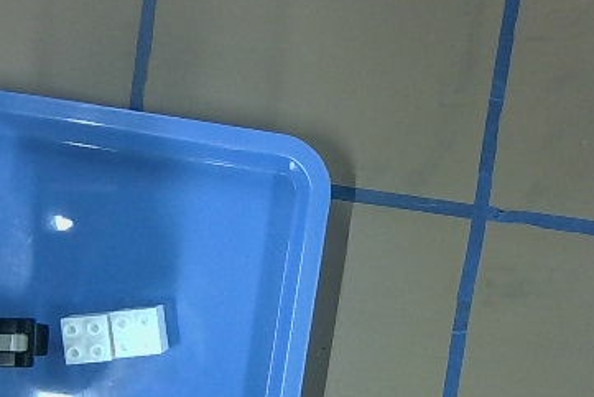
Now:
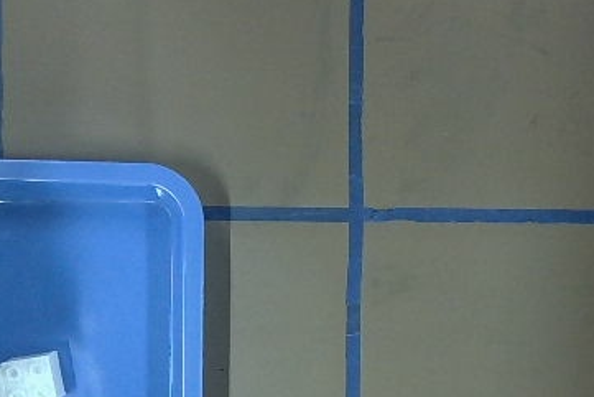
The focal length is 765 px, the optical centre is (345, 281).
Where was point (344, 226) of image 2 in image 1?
[466, 222]
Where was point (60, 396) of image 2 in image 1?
[162, 350]
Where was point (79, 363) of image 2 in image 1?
[185, 320]
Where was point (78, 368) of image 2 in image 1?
[183, 325]
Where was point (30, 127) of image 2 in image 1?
[172, 84]
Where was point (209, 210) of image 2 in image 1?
[335, 188]
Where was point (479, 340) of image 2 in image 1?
[588, 356]
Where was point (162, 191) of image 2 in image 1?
[294, 164]
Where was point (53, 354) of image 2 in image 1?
[159, 308]
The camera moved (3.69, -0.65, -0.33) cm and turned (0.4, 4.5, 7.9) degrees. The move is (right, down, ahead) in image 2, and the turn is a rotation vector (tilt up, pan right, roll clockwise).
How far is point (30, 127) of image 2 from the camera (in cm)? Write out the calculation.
In image 1: (172, 84)
Lens distortion: small
Without the rotation = (172, 84) rotated by (-0.4, -4.5, -7.9) degrees = (82, 116)
Shift in x = 82 - 30 = 52 px
Pixels from centre = 82 - 345 = -263 px
Depth = (focal length * move right - pixels from centre * move ahead) / shift = (765 * 3.69 - (-263) * (-0.33)) / 52 = (2822.85 - 86.79) / 52 = 2736.06 / 52 = 52.6 cm
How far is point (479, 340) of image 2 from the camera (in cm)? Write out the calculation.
In image 1: (588, 356)
Lens distortion: small
Without the rotation = (588, 356) rotated by (-0.4, -4.5, -7.9) degrees = (532, 330)
Shift in x = 532 - 479 = 53 px
Pixels from centre = 532 - 345 = 187 px
Depth = (focal length * move right - pixels from centre * move ahead) / shift = (765 * 3.69 - 187 * (-0.33)) / 53 = (2822.85 - (-61.71)) / 53 = 2884.56 / 53 = 54.4 cm
